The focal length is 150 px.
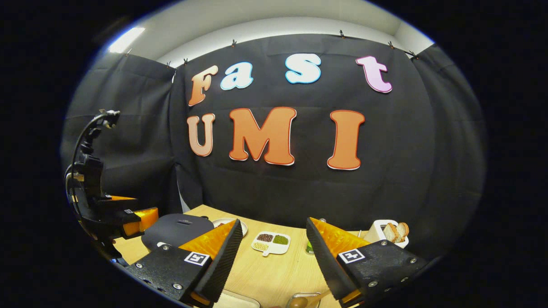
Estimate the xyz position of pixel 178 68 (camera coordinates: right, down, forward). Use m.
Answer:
(-0.785, -0.811, 0.782)

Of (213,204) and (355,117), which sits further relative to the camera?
(213,204)

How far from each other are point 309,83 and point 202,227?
756 millimetres

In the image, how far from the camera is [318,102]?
58.8cm

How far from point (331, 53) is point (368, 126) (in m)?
0.476

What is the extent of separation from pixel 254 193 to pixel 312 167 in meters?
0.341

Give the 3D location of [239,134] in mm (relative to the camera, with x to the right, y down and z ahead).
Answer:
(-174, -114, 722)

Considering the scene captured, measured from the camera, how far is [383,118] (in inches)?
19.61

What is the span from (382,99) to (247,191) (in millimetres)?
876

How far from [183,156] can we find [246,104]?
60.4 centimetres

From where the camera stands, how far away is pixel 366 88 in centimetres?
50.7

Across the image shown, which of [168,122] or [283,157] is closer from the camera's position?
[283,157]

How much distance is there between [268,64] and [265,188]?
2.444 feet

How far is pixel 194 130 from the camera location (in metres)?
0.818

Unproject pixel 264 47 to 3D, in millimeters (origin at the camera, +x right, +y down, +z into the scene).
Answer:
(-54, -717, 630)

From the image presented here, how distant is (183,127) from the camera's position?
32.95 inches

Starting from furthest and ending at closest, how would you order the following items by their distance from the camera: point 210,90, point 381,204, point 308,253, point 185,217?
point 210,90 → point 381,204 → point 308,253 → point 185,217

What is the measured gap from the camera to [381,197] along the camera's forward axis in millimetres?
526

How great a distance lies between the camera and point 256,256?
1.368 ft

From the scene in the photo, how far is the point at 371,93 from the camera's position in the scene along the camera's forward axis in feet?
1.652

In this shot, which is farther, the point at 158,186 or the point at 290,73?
the point at 158,186

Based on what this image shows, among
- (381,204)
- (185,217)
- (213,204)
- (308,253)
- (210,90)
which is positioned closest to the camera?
(185,217)

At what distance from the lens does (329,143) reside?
1.954ft
